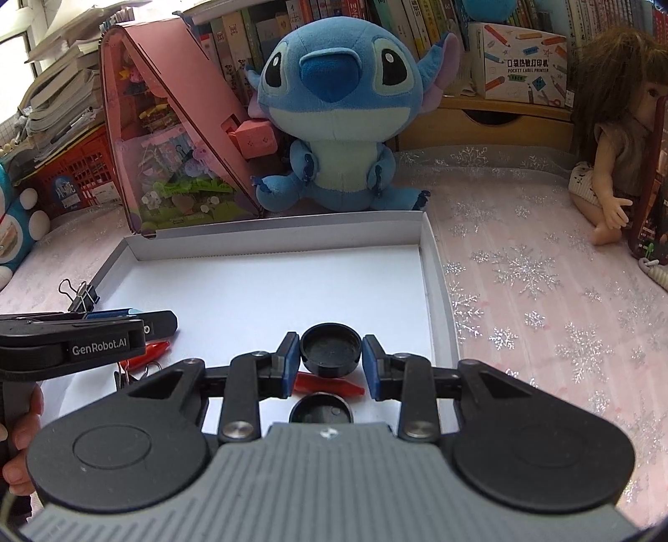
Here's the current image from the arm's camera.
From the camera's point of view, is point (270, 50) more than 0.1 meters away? Yes.
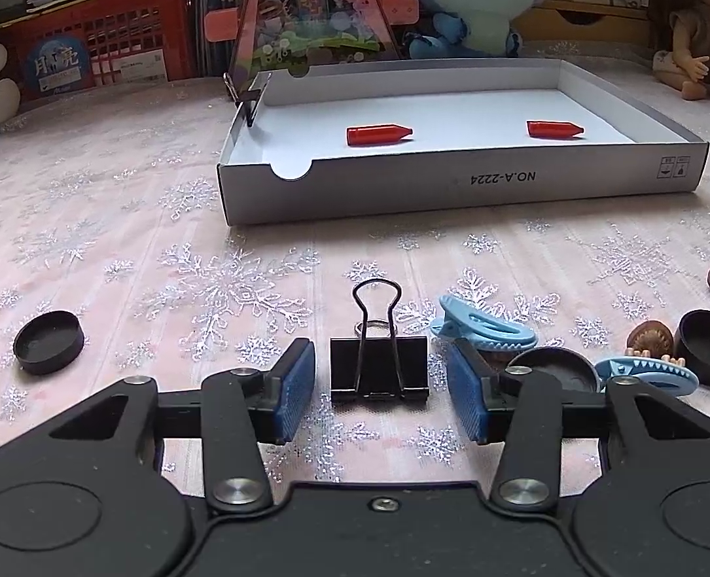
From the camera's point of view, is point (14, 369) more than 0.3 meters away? No.
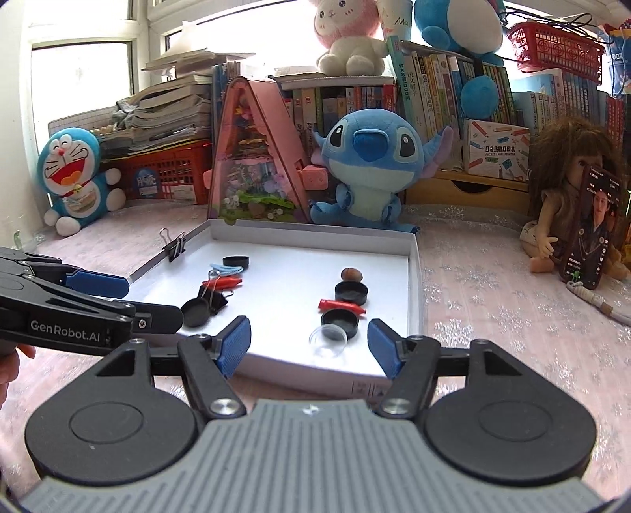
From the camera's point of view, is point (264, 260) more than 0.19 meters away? Yes.
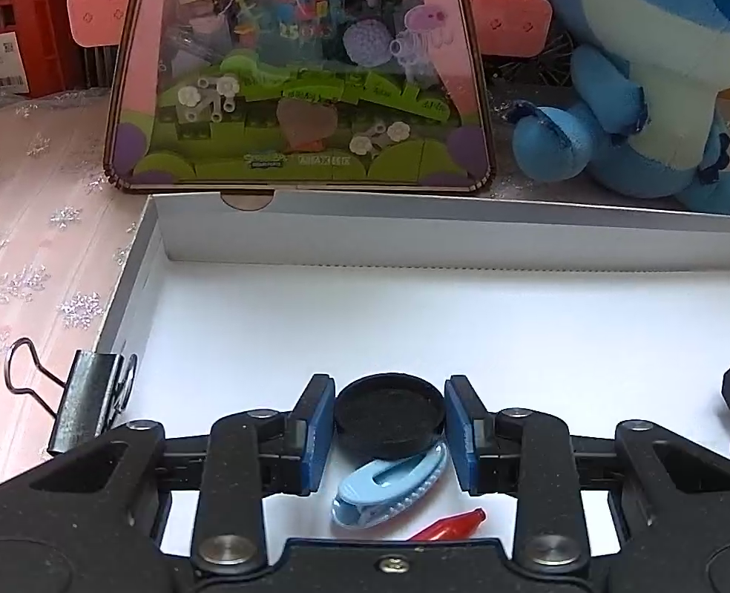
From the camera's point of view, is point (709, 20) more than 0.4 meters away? No.
